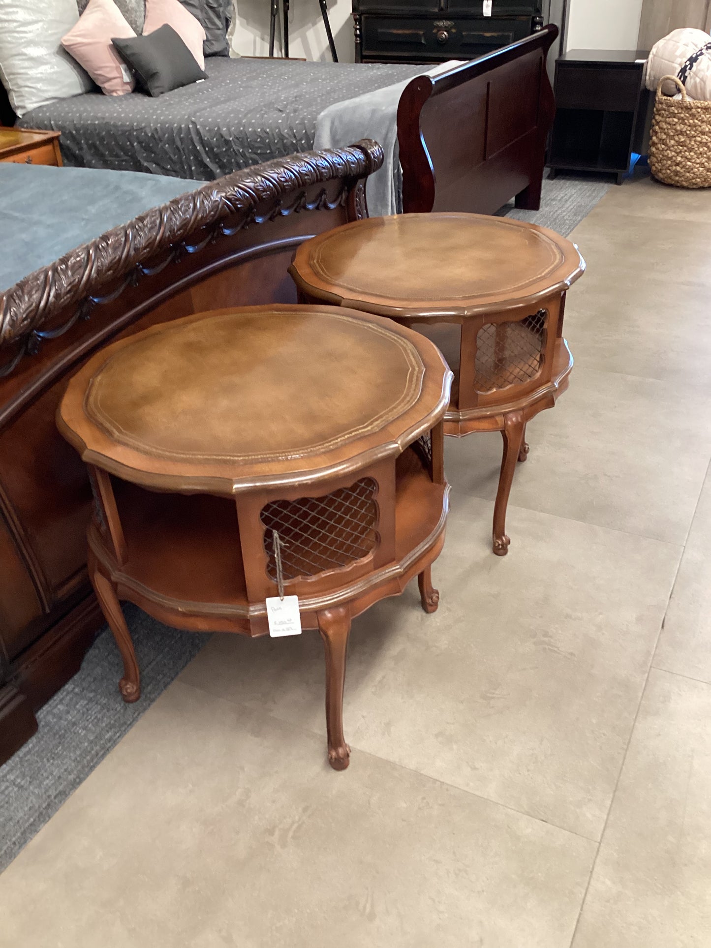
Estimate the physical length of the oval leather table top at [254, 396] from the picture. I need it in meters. 0.73
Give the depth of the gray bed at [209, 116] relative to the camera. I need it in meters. 4.11
